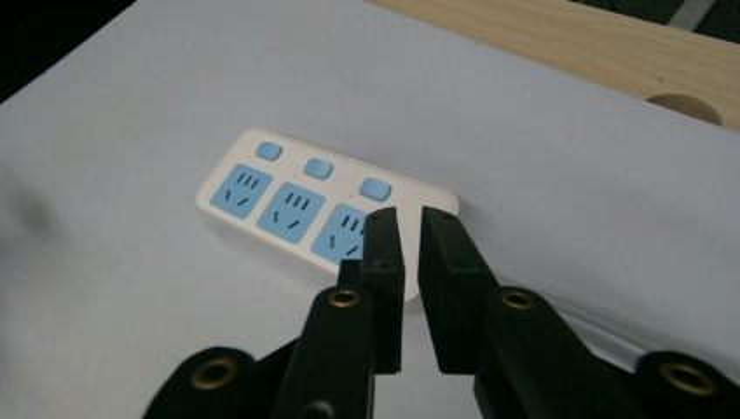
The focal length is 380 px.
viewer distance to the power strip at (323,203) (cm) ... 23
